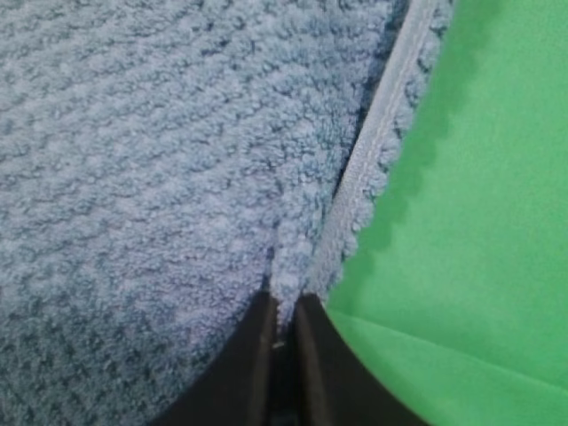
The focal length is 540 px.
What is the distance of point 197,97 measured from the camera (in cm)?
15.2

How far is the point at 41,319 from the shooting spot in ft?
0.490

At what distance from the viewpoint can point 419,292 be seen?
0.501 feet

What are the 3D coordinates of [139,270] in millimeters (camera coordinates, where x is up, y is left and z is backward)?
(-12, 37, -150)

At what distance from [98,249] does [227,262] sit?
37 mm

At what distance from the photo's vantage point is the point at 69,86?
0.512 feet

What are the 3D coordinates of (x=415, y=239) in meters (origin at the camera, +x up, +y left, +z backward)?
(-0.003, -0.040, -0.153)

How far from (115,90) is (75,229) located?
4.1 centimetres

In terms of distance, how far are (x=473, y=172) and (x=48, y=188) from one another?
0.393 ft

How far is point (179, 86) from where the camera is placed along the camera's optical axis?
0.153m

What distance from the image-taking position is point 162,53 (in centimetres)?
15.4

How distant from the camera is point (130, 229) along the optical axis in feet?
0.492

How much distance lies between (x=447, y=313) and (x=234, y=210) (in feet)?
0.217

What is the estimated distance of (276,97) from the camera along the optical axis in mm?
147

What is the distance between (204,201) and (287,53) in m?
0.046

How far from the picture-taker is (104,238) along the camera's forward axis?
0.151 m

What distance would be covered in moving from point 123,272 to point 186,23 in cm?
7.2

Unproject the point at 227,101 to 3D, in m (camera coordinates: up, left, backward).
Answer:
(0.035, 0.013, -0.150)
